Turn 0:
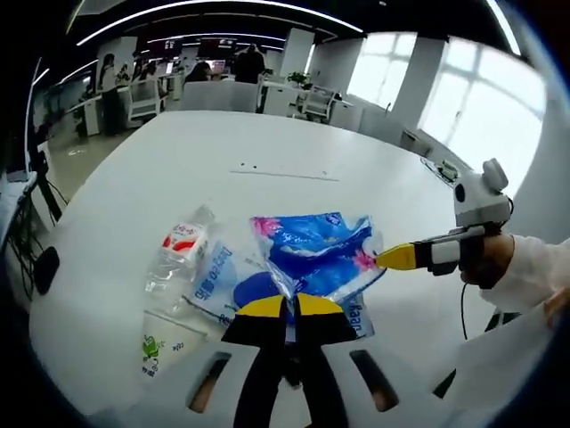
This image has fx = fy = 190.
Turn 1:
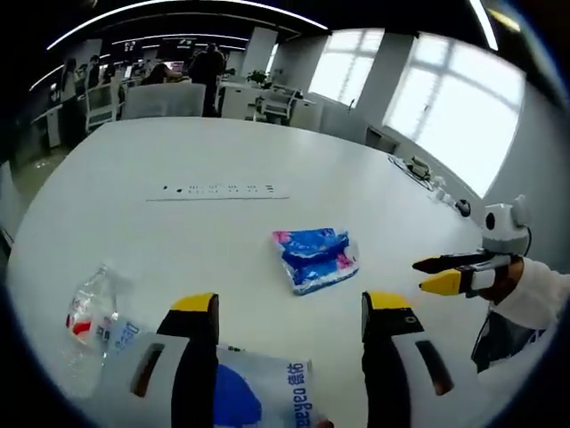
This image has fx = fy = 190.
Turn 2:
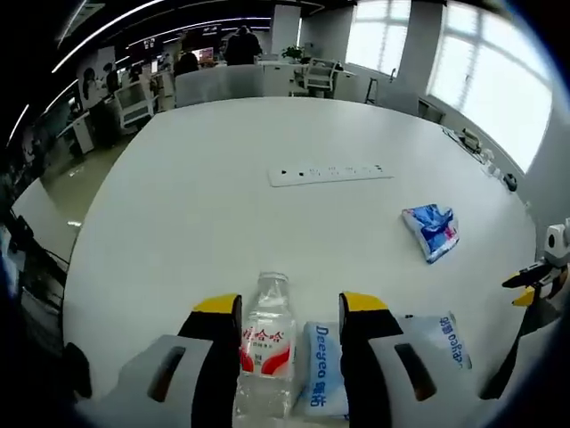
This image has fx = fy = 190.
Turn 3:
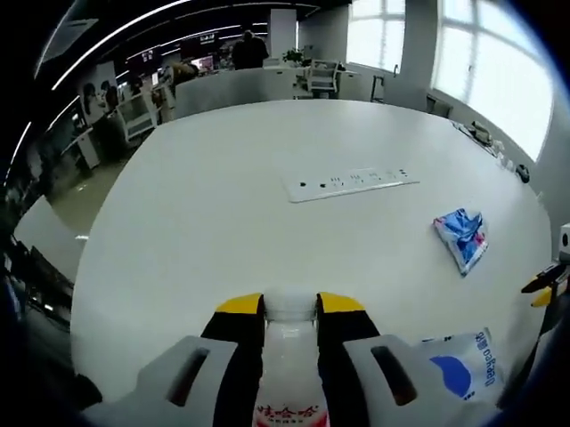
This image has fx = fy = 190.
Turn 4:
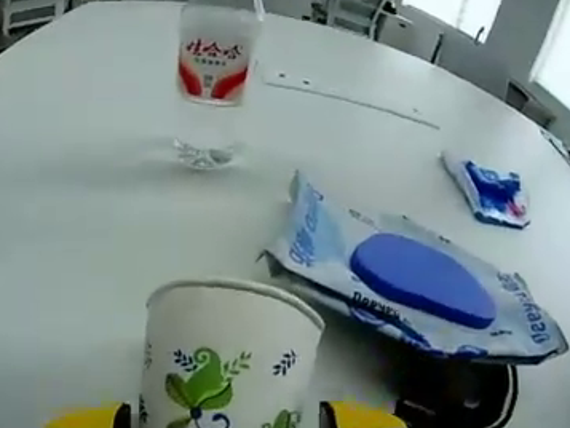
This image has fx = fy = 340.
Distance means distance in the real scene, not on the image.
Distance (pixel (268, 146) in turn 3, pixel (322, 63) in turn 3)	118 in
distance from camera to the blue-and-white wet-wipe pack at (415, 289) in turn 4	7 in
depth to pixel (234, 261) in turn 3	9 in
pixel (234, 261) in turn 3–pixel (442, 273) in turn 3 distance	11 in
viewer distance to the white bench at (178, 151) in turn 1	17 in
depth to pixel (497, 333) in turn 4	7 in
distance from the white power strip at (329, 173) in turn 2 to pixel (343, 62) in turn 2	179 in
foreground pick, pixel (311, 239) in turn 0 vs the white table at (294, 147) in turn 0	pixel (311, 239) in turn 0
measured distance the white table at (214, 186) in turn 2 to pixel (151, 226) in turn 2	5 in
